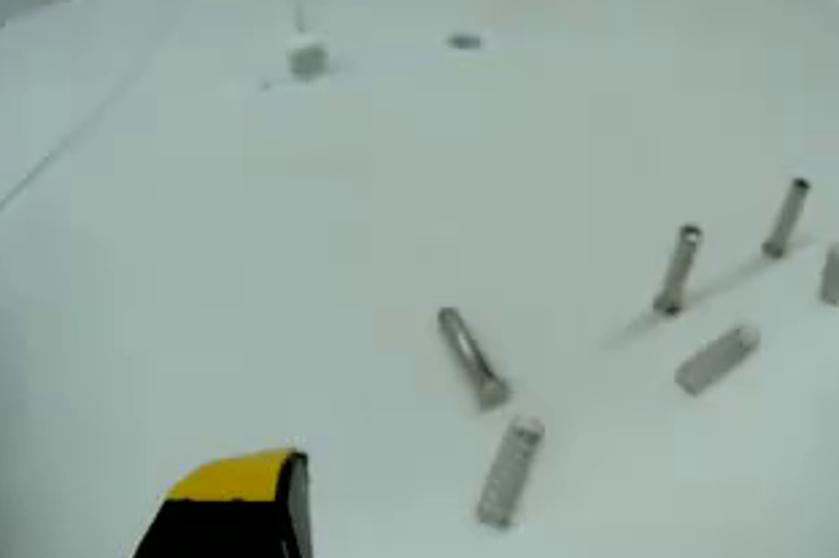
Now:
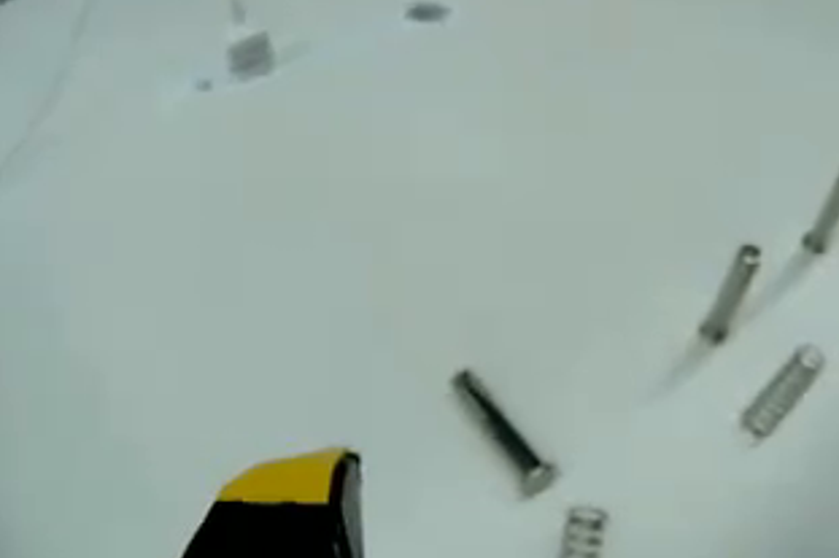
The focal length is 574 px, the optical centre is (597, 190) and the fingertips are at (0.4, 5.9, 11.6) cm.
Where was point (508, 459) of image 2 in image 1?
[471, 378]
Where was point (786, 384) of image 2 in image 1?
[720, 353]
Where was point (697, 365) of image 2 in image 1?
[647, 329]
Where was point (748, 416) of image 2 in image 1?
[682, 374]
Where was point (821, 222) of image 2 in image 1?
[778, 230]
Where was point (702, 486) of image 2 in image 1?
[637, 422]
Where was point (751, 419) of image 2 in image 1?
[684, 376]
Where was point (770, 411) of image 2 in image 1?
[702, 373]
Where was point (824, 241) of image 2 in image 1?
[782, 248]
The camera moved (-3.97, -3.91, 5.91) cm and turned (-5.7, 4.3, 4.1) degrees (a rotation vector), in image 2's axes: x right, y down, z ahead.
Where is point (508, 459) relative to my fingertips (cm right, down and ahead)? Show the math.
Match in image 1: (471, 378)
Lens distortion: too large to triangulate
Depth by eye ≈ 21.4 cm
Right of the camera ≈ -3.6 cm
Down from the camera ≈ 11.0 cm
Offset = (right, down, depth) - fingertips = (-3.6, 11.0, 21.4) - (0.4, 5.9, 11.6) = (-4.0, 5.1, 9.8) cm
Would closing now pinch that exact spot? no
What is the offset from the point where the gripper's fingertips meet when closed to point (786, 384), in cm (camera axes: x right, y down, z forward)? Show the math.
Match in image 1: (720, 353)
Lens distortion: too large to triangulate
Depth by eye ≈ 24.7 cm
Right of the camera ≈ 8.8 cm
Down from the camera ≈ 9.0 cm
Offset = (right, down, depth) - fingertips = (8.8, 9.0, 24.7) - (0.4, 5.9, 11.6) = (8.4, 3.1, 13.1) cm
Would closing now pinch that exact spot? no
